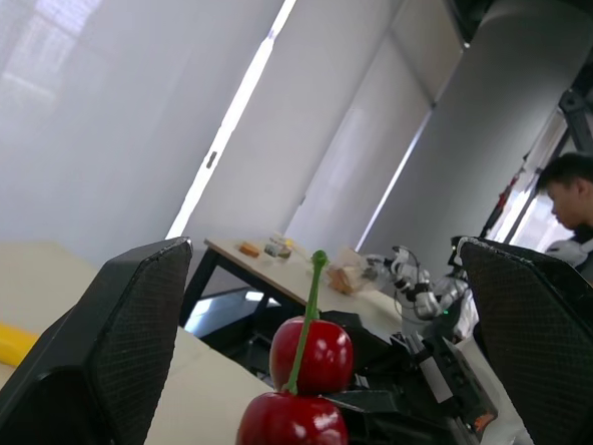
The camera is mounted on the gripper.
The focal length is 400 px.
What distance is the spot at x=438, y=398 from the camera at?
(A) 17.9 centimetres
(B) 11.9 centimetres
A
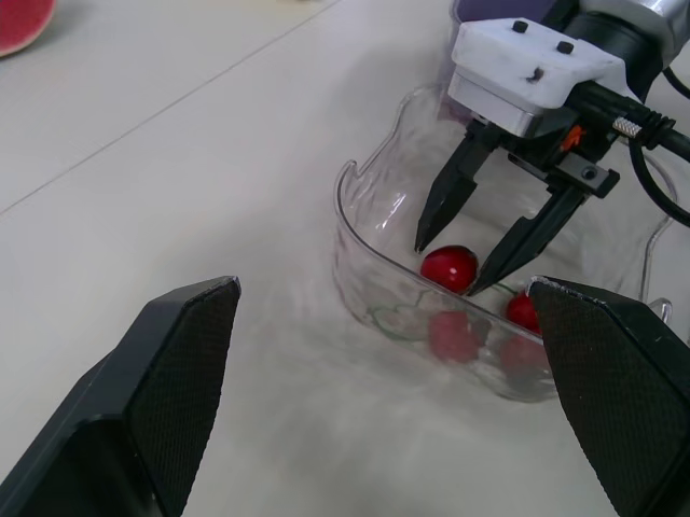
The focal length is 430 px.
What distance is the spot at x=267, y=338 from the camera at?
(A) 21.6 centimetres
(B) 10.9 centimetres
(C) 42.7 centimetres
A
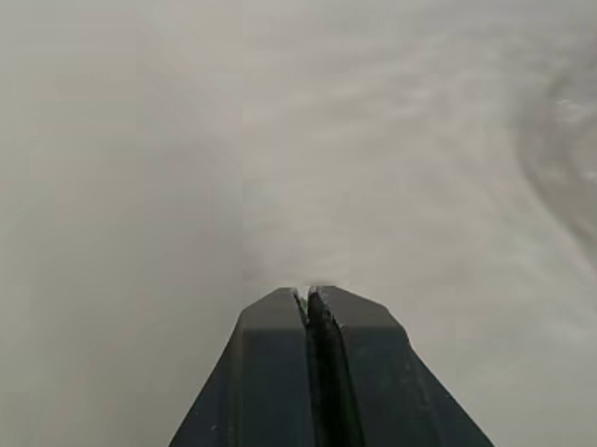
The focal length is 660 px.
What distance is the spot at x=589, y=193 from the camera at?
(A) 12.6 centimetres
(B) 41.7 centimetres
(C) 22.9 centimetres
C
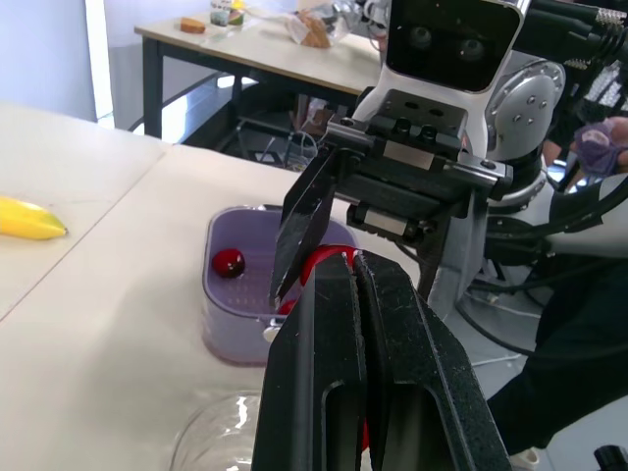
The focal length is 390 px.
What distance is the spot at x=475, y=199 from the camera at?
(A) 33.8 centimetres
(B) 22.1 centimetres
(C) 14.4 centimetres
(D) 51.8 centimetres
C
